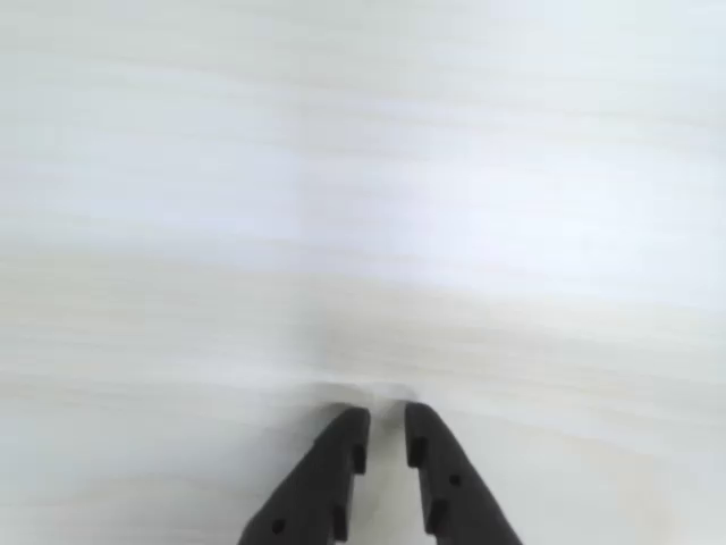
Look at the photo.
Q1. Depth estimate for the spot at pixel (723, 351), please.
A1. about 12.2cm

